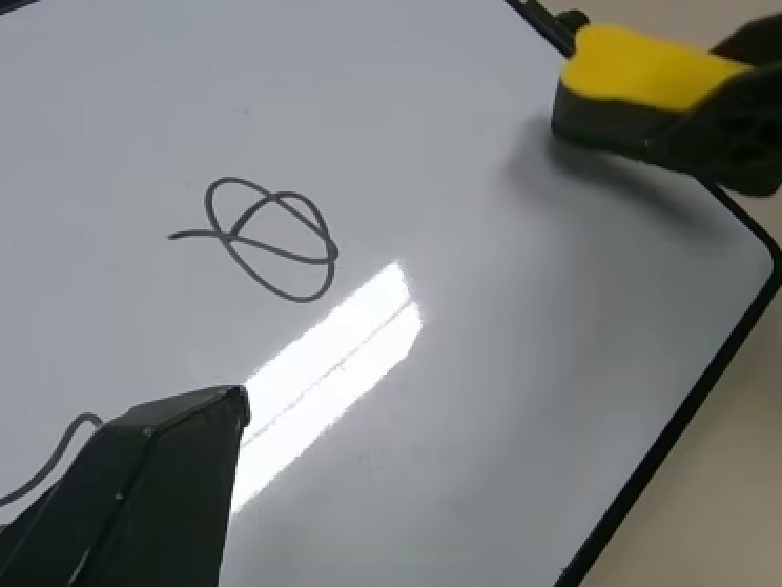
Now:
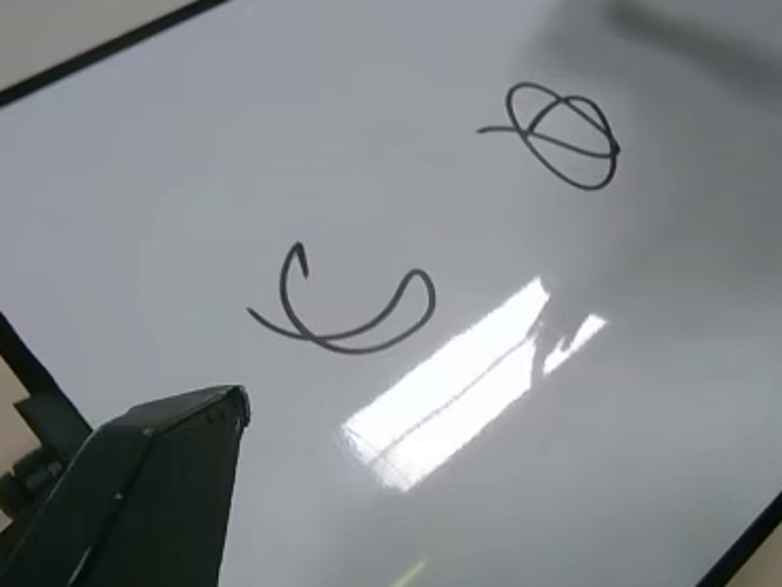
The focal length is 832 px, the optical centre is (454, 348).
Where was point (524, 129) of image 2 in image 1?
[226, 233]
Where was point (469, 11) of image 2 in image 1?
[162, 93]
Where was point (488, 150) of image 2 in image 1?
[183, 256]
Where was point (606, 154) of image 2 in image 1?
[323, 259]
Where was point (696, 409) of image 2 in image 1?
[426, 551]
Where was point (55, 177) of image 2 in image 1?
out of view
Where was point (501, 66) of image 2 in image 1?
[199, 158]
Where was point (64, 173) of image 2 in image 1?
out of view
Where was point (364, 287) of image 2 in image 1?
[16, 442]
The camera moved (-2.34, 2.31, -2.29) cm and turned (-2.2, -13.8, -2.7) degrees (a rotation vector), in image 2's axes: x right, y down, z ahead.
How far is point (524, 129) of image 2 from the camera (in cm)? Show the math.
Match in image 1: (226, 233)
Lens distortion: small
Corrected for the turn = (226, 233) rotated by (2.2, 13.8, 2.7) degrees = (437, 199)
Disparity in x = 437 - 524 = -87 px
Pixels from centre = 437 - 454 = -17 px
Depth = (focal length · move right - pixels from centre · move ahead) / disparity = (832 · (-2.34) - (-17) · (-2.29)) / (-87) = (-1946.88 - 38.93) / (-87) = -1985.81 / (-87) = 22.8 cm
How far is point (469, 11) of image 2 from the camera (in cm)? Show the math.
Match in image 1: (162, 93)
Lens distortion: small
Corrected for the turn = (162, 93) rotated by (2.2, 13.8, 2.7) degrees = (383, 63)
Disparity in x = 383 - 469 = -86 px
Pixels from centre = 383 - 454 = -71 px
Depth = (focal length · move right - pixels from centre · move ahead) / disparity = (832 · (-2.34) - (-71) · (-2.29)) / (-86) = (-1946.88 - 162.59) / (-86) = -2109.47 / (-86) = 24.5 cm
